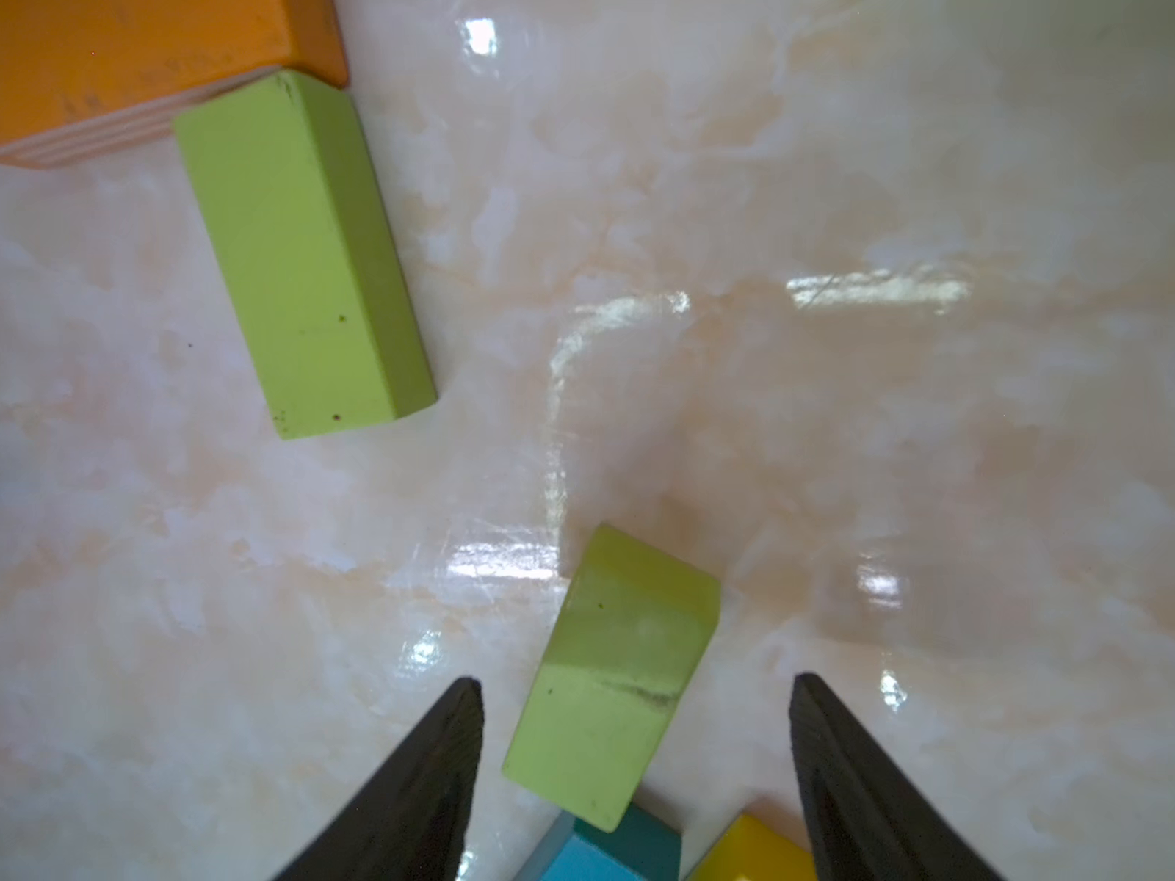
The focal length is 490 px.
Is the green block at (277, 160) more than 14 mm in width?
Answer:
Yes
